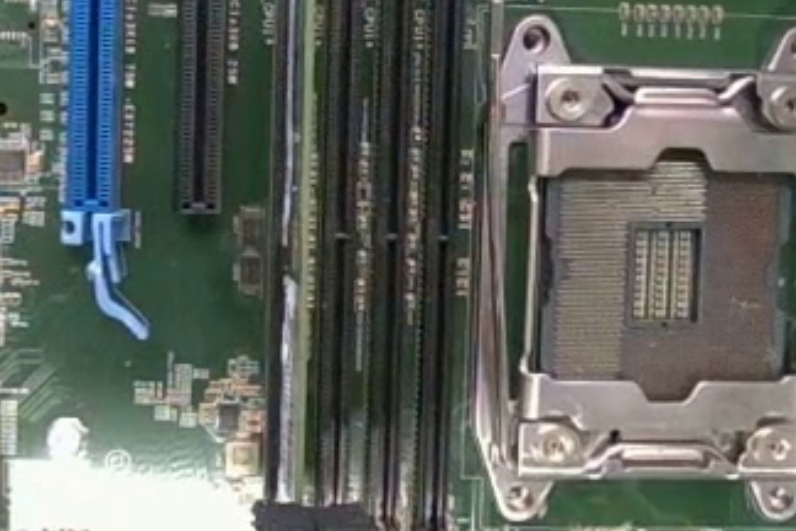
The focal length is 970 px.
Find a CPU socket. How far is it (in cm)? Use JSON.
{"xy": [664, 271], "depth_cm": 19.7}
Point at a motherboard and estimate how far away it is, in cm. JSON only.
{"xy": [119, 97], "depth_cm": 19.0}
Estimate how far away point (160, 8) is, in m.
0.19
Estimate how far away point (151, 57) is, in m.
0.19
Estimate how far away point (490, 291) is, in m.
0.20
